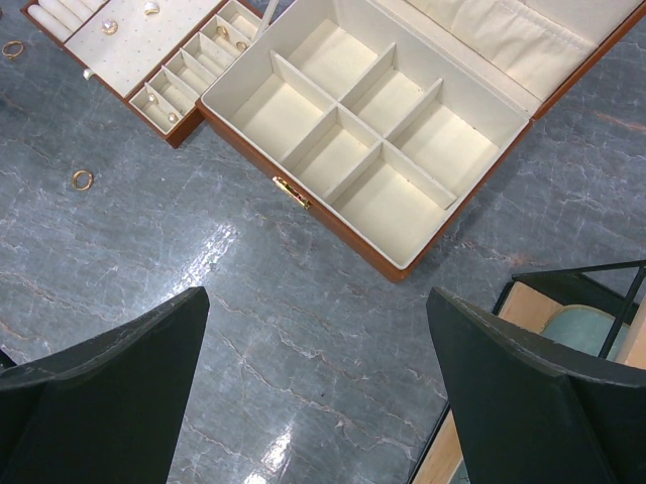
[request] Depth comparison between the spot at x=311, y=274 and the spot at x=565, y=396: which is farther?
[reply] The spot at x=311, y=274.
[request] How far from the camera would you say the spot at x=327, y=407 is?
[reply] 34.9 centimeters.
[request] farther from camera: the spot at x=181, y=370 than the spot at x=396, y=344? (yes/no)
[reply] No.
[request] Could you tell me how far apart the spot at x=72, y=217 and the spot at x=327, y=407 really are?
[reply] 30.5 centimeters.
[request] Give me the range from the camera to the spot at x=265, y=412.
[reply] 35.0 centimeters.
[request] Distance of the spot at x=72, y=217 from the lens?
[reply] 38.4 centimeters.
